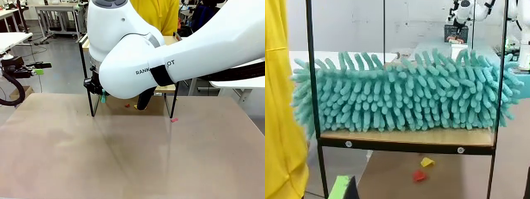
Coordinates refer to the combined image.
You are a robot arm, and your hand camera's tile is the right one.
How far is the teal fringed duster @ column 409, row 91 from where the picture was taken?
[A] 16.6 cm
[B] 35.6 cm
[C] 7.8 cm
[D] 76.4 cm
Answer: B
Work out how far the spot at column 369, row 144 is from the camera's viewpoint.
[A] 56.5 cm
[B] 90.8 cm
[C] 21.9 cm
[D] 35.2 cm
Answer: D
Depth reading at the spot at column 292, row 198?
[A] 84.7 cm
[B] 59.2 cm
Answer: B
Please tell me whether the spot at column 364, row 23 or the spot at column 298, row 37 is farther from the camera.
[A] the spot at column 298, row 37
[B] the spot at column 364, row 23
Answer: B
